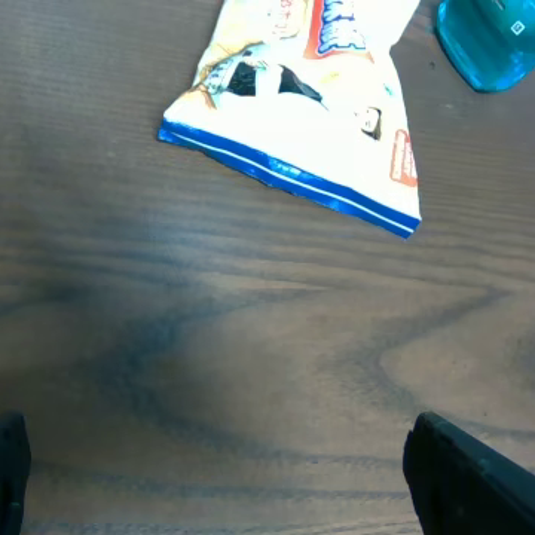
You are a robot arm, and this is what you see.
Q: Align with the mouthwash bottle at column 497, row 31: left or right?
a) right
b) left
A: a
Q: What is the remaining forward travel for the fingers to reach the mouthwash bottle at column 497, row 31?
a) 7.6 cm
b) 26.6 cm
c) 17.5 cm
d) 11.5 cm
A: b
